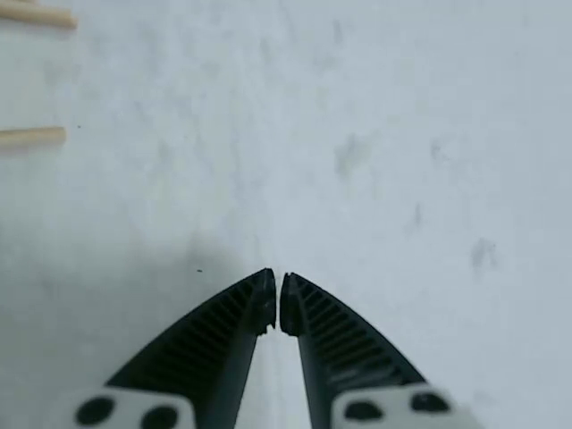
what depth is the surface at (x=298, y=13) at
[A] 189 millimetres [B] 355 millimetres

[A]

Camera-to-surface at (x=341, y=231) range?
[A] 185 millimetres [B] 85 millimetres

[A]

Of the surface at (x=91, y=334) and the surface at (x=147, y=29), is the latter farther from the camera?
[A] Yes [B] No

[A]

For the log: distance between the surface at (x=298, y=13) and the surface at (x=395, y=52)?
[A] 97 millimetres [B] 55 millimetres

[B]

